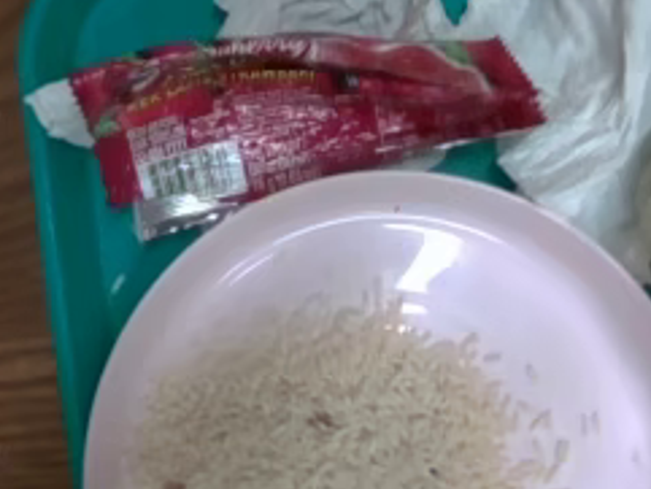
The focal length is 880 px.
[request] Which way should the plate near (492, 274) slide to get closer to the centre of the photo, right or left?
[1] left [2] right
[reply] 1
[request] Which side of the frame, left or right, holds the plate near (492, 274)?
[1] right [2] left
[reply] 1
